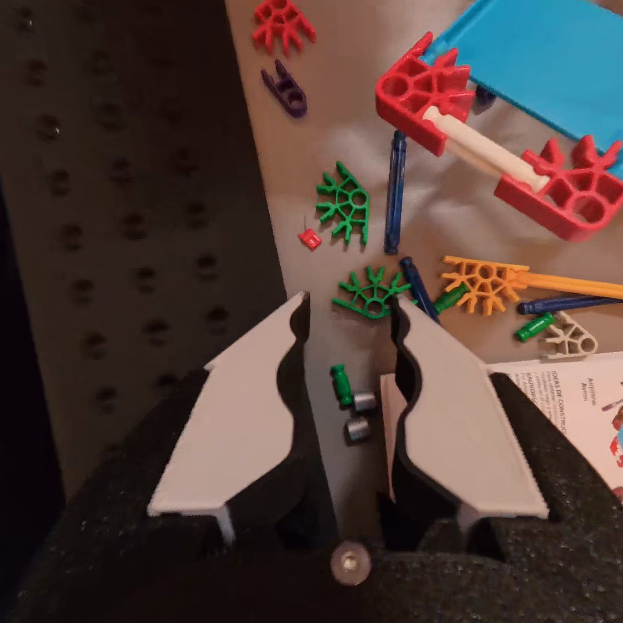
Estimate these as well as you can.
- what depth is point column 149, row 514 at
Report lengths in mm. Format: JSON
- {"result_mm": 63}
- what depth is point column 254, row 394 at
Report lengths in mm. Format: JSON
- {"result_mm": 87}
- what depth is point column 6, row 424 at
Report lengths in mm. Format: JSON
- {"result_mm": 183}
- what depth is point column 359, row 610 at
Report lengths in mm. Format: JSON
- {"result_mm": 43}
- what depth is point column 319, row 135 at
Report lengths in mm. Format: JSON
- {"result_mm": 168}
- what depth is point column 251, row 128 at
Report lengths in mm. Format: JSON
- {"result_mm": 162}
